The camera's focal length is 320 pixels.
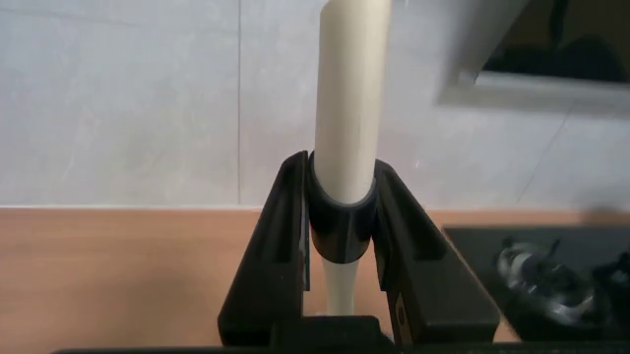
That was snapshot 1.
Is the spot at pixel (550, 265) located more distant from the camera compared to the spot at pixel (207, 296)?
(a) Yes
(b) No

(a) Yes

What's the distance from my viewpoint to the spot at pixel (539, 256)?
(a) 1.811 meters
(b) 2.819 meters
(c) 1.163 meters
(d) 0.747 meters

(d) 0.747 meters

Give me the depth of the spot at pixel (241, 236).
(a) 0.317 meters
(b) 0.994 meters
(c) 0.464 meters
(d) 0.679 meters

(d) 0.679 meters

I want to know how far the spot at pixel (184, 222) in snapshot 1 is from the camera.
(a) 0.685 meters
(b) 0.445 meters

(a) 0.685 meters

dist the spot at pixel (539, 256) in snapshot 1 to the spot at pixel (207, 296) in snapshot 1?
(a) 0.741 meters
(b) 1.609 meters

(a) 0.741 meters

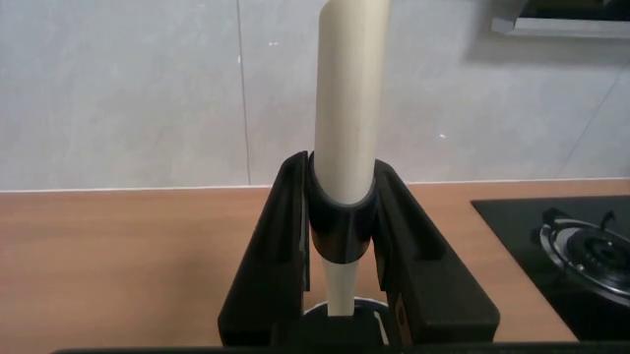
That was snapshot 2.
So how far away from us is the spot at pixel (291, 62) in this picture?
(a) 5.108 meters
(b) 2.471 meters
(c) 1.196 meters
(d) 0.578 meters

(d) 0.578 meters

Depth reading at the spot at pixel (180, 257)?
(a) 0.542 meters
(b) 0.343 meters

(a) 0.542 meters

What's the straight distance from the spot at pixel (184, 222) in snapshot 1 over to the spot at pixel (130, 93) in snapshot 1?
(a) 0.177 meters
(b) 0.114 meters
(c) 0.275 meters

(c) 0.275 meters

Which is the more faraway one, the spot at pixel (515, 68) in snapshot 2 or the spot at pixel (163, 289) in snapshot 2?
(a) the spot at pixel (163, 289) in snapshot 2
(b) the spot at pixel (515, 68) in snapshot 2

(b) the spot at pixel (515, 68) in snapshot 2

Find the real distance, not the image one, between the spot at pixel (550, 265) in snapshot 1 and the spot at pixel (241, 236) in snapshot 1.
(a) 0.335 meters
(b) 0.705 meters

(b) 0.705 meters

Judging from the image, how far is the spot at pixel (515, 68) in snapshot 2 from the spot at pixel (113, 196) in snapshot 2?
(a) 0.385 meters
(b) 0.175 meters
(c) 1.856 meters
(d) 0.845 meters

(d) 0.845 meters

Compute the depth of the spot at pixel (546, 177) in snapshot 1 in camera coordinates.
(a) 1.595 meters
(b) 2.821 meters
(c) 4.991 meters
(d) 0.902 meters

(d) 0.902 meters

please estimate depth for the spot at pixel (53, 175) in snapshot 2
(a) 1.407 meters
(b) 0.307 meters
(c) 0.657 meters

(c) 0.657 meters

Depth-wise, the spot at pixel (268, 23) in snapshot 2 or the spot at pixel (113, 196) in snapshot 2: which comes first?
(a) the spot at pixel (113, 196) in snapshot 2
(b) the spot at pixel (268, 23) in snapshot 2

(b) the spot at pixel (268, 23) in snapshot 2

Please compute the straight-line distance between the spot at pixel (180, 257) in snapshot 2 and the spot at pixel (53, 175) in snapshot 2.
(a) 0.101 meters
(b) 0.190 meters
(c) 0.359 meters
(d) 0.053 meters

(c) 0.359 meters

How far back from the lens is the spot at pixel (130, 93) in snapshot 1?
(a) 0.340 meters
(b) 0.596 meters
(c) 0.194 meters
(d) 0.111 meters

(b) 0.596 meters

